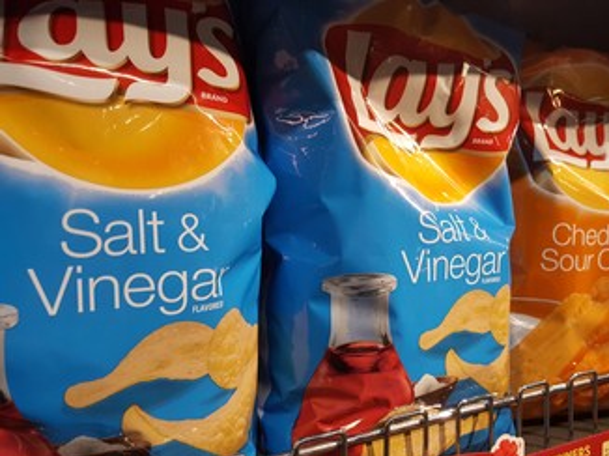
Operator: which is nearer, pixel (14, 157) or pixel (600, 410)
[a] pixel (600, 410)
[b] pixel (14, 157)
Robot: b
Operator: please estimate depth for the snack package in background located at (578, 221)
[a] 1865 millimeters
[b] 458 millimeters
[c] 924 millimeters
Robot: c
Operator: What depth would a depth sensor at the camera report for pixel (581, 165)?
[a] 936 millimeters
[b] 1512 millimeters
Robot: a
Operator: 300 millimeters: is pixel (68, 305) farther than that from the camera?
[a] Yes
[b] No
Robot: a
